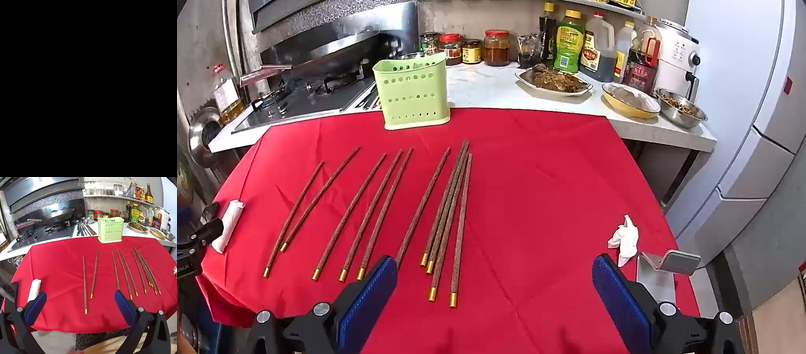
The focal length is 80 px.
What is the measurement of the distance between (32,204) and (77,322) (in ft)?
3.70

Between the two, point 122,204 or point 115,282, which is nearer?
point 115,282

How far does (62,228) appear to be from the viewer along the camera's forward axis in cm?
66.2

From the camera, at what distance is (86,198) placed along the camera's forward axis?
664 mm

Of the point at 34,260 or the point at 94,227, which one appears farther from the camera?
the point at 94,227

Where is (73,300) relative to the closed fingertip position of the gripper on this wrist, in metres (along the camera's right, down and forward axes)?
(-0.035, 0.072, 0.120)

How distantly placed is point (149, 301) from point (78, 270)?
0.30 m

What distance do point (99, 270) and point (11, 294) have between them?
40.2 centimetres

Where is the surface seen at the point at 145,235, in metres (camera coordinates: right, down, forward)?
(0.491, -0.253, 0.560)

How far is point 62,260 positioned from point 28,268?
0.19 meters

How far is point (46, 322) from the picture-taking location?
193 millimetres

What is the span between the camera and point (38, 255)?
0.43m

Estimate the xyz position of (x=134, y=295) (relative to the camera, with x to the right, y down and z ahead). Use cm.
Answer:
(16.3, 9.9, 24.5)

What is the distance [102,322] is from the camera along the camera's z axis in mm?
197

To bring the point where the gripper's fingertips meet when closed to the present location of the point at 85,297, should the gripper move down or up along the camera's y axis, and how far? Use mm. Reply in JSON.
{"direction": "down", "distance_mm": 60}

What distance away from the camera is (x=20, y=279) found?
0.31 m

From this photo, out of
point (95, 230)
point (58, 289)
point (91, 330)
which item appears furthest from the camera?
point (95, 230)

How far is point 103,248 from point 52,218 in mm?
413

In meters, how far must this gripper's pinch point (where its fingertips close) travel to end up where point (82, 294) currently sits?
0.15

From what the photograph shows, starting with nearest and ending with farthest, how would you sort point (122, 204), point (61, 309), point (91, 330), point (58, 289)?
point (91, 330)
point (61, 309)
point (58, 289)
point (122, 204)

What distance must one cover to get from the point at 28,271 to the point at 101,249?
39.4 centimetres

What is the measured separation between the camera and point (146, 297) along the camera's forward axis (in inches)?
9.10

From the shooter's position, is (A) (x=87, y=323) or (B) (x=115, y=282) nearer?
(A) (x=87, y=323)

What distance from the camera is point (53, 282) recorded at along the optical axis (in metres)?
0.30

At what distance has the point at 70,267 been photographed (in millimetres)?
353

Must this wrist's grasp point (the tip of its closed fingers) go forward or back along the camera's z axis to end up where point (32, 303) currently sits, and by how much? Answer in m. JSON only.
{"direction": "back", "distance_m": 0.060}

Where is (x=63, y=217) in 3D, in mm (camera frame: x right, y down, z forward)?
(-177, -368, 544)
